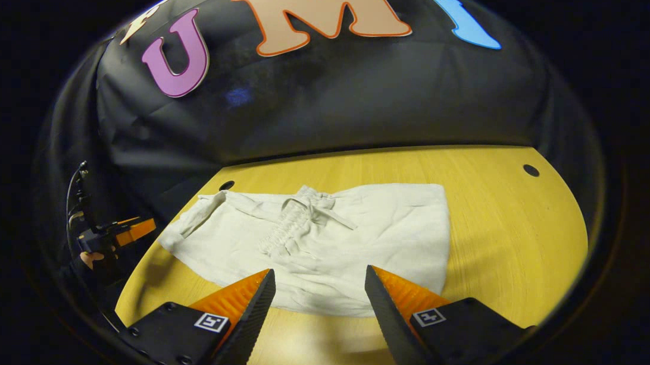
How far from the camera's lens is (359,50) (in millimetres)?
325

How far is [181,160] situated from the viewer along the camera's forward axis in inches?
22.03

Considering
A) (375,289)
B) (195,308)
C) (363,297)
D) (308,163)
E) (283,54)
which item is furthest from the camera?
(308,163)

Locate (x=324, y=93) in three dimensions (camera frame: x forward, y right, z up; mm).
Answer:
(416, 0, 244)

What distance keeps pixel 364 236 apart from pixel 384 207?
0.064 m

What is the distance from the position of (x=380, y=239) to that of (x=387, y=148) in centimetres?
35.6

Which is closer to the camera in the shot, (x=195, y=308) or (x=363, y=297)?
(x=195, y=308)

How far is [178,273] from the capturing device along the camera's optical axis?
0.267 m

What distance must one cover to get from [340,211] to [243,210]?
8.95 inches

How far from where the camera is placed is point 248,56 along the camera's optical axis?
1.076 feet

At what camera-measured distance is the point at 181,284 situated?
9.52 inches

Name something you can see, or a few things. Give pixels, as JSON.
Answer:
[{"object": "wooden table", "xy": [506, 223]}]

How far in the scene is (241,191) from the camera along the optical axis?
20.18 inches

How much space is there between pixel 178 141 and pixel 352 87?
1.895ft

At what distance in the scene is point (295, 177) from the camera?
49.5 centimetres

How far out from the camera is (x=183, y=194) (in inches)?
26.04

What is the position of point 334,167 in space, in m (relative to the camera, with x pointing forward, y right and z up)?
(0.492, 0.026, 0.043)

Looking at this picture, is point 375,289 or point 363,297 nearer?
point 375,289
